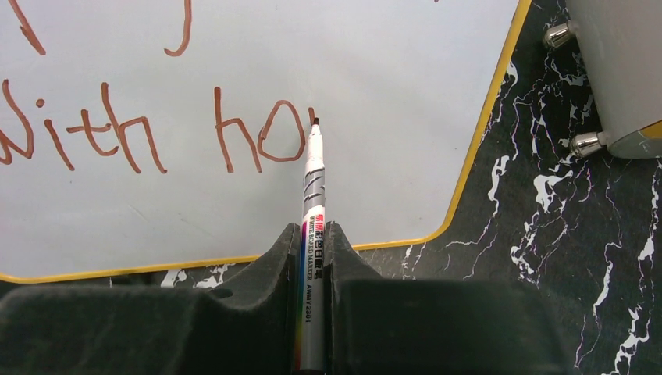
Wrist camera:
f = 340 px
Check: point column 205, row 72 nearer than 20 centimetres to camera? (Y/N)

Y

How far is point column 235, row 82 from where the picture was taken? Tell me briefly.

Close to 17.4 centimetres.

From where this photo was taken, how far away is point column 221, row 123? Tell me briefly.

Maybe 18.9 centimetres.

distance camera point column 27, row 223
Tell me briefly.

Somewhere near 21.4 centimetres.

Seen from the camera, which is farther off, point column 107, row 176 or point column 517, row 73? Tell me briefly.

Point column 517, row 73 is further away.

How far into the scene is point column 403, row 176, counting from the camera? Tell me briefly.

It's 23.5 centimetres away.

